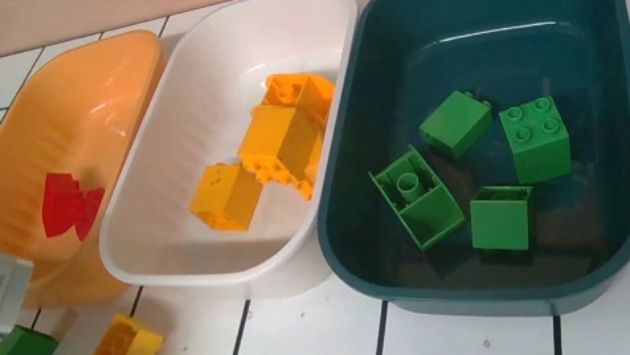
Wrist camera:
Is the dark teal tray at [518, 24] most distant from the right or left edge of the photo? left
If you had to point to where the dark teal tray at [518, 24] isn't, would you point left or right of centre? left
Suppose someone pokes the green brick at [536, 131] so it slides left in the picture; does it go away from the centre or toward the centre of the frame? toward the centre
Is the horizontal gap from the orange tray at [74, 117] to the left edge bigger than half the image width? no
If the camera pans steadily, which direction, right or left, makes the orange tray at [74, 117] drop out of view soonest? right
